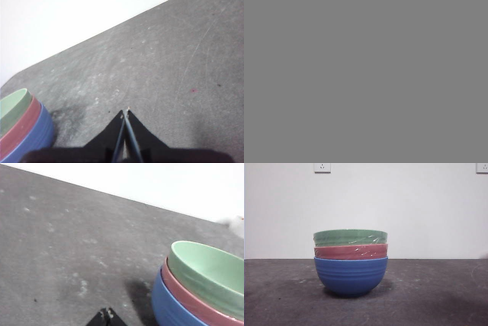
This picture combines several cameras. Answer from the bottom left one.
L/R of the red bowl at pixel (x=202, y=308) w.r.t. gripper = Right
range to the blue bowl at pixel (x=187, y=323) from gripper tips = 162 mm
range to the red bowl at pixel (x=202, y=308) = 249 mm
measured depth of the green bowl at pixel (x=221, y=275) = 360 mm
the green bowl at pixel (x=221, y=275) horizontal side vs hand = Right
